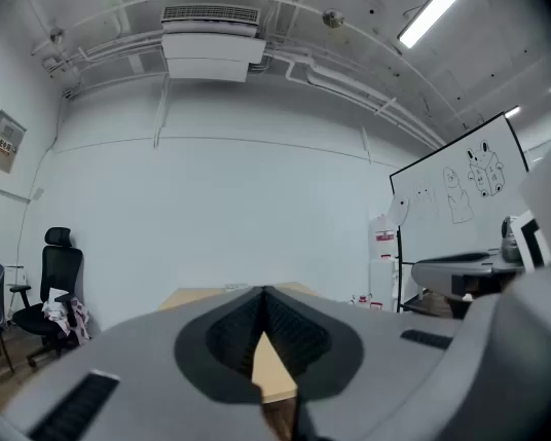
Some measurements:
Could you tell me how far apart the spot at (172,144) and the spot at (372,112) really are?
about 3.28 m

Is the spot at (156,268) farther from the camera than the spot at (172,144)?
nope

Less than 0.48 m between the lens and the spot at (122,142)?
nope

